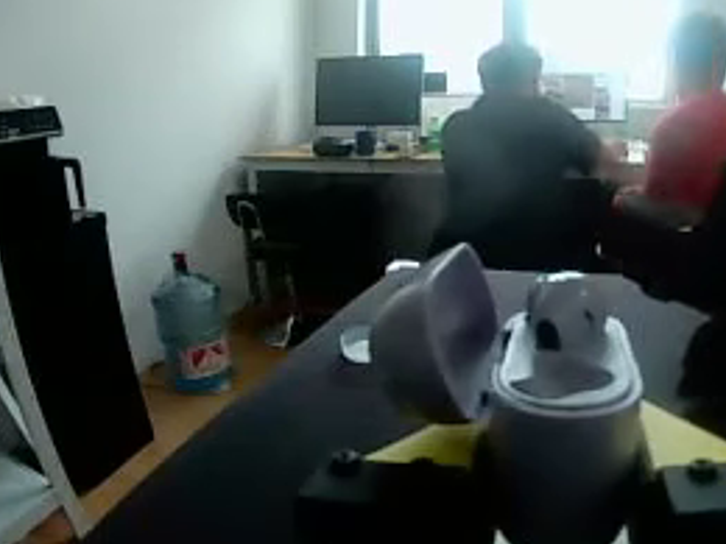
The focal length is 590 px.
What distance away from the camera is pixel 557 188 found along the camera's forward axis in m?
1.534

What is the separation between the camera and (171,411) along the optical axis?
1.952 metres

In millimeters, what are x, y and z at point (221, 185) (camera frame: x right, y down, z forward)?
(-645, -359, 2577)

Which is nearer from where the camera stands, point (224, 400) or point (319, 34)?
point (224, 400)

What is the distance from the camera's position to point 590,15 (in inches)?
96.03

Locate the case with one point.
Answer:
(562,403)

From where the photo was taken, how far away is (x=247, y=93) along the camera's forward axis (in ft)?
8.623

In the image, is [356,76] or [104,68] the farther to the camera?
[356,76]

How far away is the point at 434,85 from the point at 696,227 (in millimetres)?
2769

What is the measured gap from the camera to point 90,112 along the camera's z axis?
6.182 feet

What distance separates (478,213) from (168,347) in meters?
1.207

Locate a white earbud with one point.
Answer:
(562, 313)

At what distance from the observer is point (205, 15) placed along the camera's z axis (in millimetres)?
2299

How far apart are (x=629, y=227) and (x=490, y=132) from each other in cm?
140.8

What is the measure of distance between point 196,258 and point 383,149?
3.089ft

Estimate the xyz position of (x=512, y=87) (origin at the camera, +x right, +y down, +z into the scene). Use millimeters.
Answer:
(413, -523, 1571)

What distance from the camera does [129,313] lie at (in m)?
2.152

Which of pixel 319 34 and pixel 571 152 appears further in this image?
pixel 319 34

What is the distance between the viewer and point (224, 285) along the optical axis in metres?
2.660
